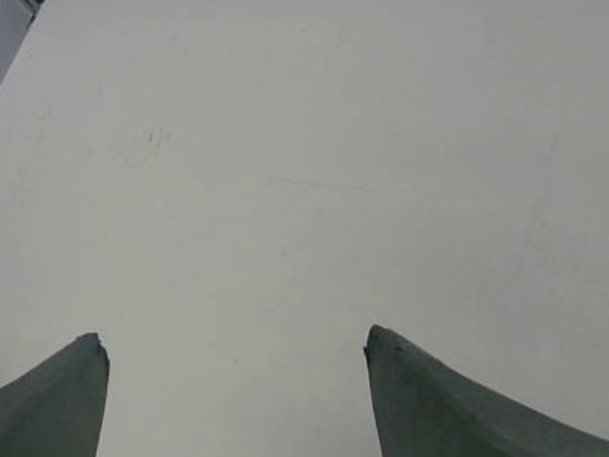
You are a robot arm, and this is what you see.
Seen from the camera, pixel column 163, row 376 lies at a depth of 419 millimeters.
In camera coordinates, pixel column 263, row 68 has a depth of 520 millimeters.
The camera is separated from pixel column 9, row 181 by 589 millimeters.
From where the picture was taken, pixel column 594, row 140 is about 384 millimeters away.
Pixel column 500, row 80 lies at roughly 428 millimeters from the camera.
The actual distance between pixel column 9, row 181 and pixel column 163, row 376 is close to 304 millimeters.
